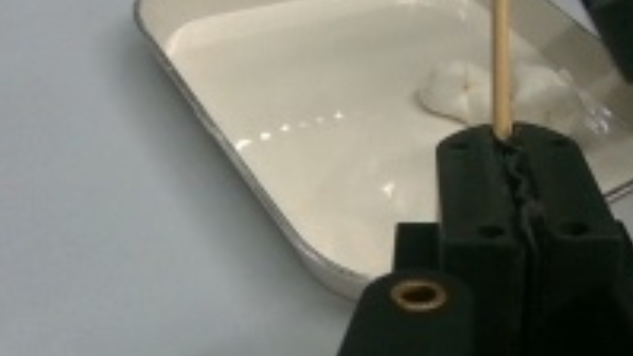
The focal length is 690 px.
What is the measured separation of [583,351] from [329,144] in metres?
0.152

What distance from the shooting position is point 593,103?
0.813ft

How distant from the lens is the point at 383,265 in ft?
0.621

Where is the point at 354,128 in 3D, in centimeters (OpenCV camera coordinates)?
(1.3, -1.6, 22.8)

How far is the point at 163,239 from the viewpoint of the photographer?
19.2 cm

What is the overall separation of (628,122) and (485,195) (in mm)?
183

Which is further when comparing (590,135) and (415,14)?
(415,14)

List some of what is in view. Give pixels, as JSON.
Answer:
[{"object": "white square tray", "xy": [240, 122]}]

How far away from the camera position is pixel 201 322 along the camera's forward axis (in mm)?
176

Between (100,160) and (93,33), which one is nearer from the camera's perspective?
(100,160)

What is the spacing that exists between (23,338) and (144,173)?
5.6 cm

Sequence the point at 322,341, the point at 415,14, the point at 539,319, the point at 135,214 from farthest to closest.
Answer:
the point at 415,14, the point at 135,214, the point at 322,341, the point at 539,319

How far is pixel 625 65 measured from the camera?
17.2cm

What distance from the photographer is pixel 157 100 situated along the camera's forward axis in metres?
0.231

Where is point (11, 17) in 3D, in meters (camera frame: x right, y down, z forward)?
(-0.101, -0.055, 0.253)

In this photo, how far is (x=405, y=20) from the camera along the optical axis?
0.275 metres

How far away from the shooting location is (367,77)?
0.247m

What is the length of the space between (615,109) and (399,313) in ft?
0.677
